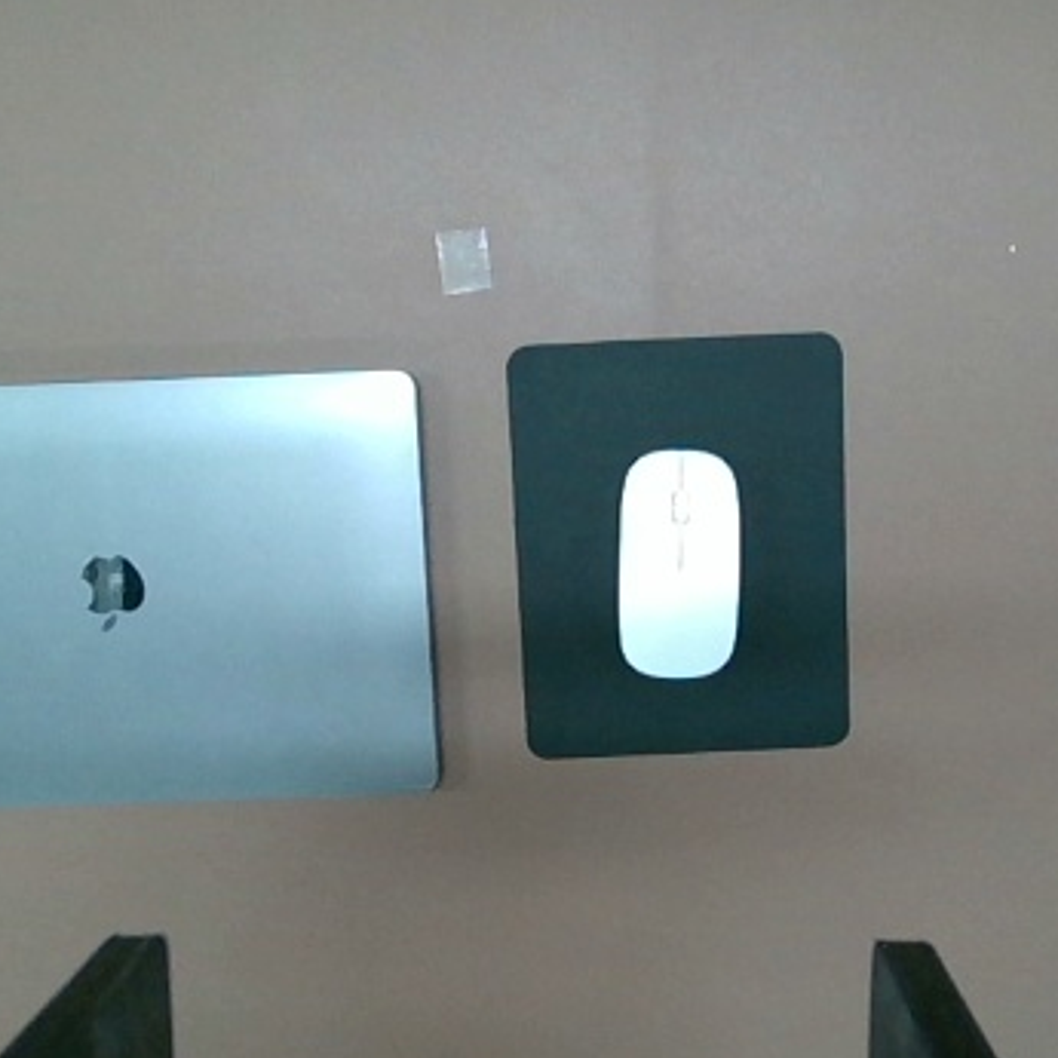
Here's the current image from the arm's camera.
From the camera's view, which side of the white mouse should I push, right or left, to slide it away from the silver laptop?
left
The silver laptop should sit in the middle of the final image. Adding canvas is not allowed, only trimming: which side, left or right?
right
A slot cut to match the width of the silver laptop is used for the white mouse. Is the slot too narrow or too wide for it?
too wide
If the silver laptop and the white mouse were moved into a crowded drawer, which would need the smaller clear patch, the white mouse or the silver laptop?
the white mouse
